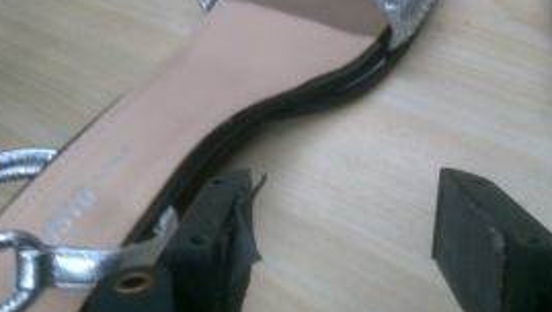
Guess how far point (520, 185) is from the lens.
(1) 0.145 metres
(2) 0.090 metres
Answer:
1
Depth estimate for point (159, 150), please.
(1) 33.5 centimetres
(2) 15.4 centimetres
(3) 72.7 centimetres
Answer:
2
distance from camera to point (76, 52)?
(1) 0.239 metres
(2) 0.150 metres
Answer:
1
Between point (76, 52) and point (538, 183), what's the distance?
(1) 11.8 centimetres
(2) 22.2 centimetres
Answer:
2
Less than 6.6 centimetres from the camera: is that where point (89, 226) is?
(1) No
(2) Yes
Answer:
1
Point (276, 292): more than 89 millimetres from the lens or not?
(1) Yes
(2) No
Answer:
1
